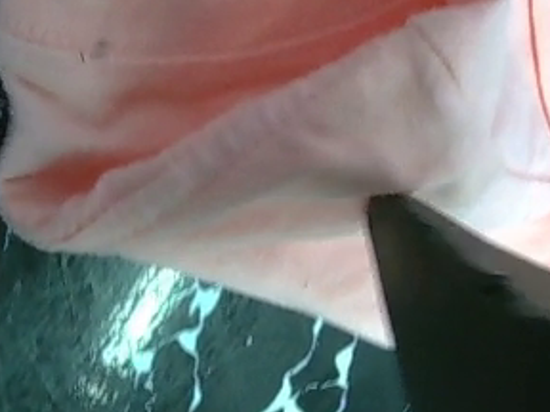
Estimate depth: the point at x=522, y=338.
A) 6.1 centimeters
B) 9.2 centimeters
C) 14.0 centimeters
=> B)
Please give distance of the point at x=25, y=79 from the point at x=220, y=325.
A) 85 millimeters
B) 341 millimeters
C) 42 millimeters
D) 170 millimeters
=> A)
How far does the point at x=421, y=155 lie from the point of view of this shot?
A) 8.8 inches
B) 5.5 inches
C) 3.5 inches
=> B)
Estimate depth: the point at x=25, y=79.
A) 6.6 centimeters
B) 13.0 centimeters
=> B)
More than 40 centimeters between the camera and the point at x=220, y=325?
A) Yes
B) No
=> B)
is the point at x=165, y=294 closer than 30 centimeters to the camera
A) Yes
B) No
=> A)
